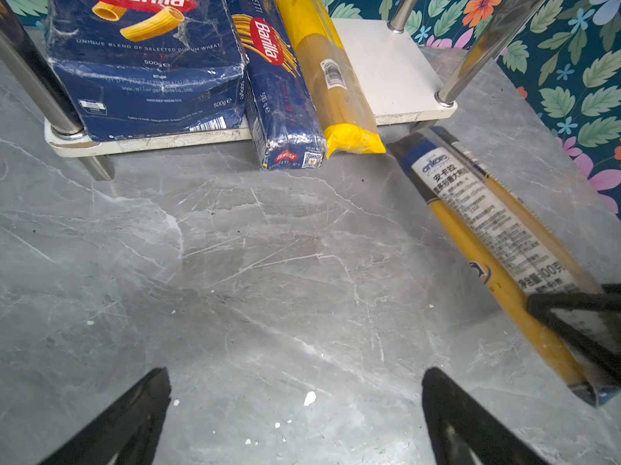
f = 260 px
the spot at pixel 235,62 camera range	0.221m
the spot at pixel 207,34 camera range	0.235m
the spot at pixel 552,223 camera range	0.444m
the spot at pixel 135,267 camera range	0.256m
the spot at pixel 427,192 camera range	0.288m
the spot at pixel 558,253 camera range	0.230m
